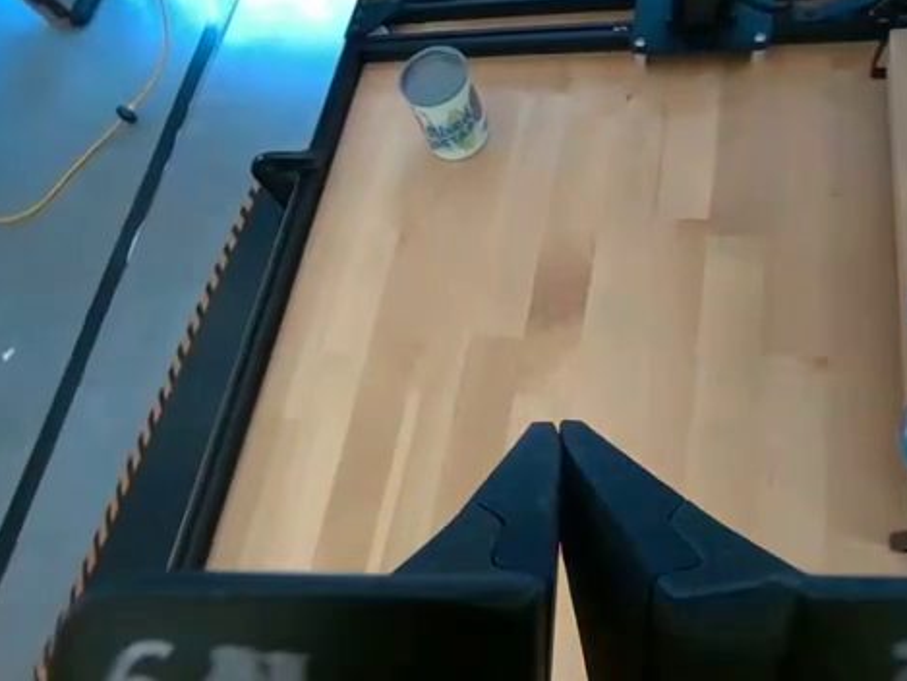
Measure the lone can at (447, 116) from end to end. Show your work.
Real span ≈ 10.5 cm
Edge pixels: (425, 48), (462, 160)
Span in the image = √((462 − 425)² + (160 − 48)²) = 118 px
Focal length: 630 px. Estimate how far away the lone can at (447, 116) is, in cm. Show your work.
Depth = focal length × real span / span in the image = 630 × 10.5 / 118 = 56.1 cm
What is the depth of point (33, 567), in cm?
155.4
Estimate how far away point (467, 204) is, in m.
0.603
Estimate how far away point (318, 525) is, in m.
0.519
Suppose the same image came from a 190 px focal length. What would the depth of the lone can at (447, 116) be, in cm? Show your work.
Depth = focal length × real span / span in the image = 190 × 10.5 / 118 = 16.9 cm
